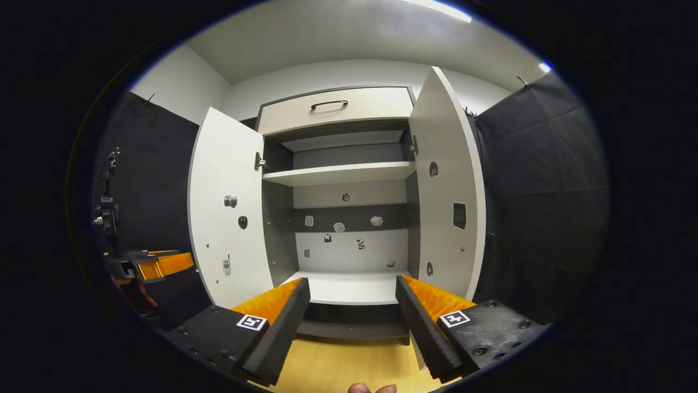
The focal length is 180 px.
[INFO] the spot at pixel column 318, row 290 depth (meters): 0.563
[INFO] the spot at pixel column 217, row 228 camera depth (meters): 0.288
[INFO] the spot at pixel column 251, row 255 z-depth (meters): 0.401
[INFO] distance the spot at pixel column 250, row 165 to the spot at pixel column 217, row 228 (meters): 0.227
